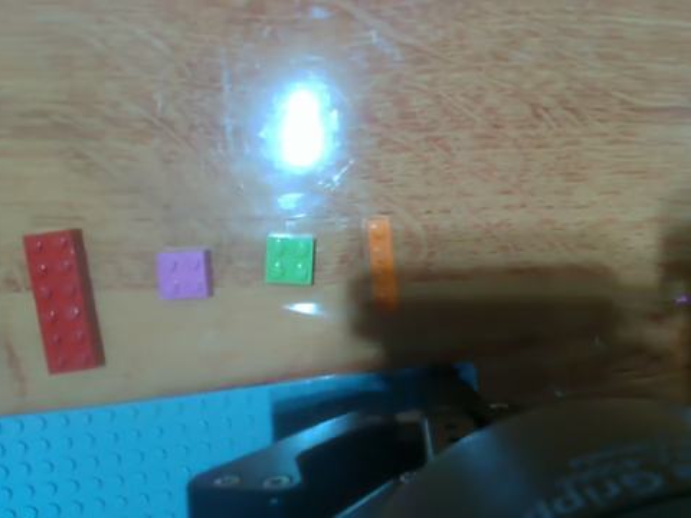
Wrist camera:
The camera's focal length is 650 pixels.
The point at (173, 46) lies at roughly 22.5 cm from the camera.
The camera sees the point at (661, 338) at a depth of 23.8 cm.
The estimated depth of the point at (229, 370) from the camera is 23.5 cm.
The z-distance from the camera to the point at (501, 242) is 23.3 cm.
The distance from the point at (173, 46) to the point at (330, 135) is 6.2 cm.
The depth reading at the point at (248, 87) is 22.7 cm.
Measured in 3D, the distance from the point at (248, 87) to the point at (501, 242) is 10.5 cm.
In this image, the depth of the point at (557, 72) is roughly 22.9 cm.
